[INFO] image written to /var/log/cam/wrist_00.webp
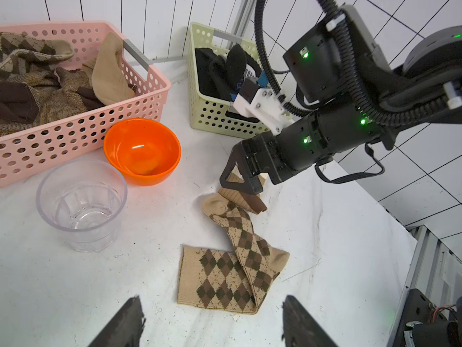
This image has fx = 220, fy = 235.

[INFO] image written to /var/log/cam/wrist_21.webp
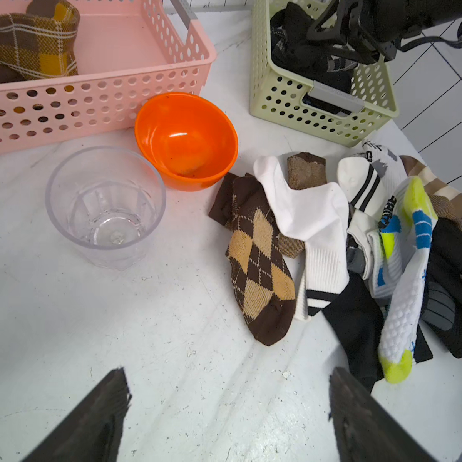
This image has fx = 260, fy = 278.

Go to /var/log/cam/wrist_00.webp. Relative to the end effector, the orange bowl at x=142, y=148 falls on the left.
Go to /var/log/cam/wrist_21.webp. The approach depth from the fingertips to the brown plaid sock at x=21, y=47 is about 9.3 inches.
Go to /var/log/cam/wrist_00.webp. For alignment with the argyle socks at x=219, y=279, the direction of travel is right.
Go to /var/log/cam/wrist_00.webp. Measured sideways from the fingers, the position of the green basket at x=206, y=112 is 0.2 inches right.
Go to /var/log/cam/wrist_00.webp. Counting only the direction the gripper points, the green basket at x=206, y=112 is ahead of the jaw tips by 14.7 inches.
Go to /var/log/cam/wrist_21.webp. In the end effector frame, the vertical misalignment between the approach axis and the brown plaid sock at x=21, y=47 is 4.9 inches up.
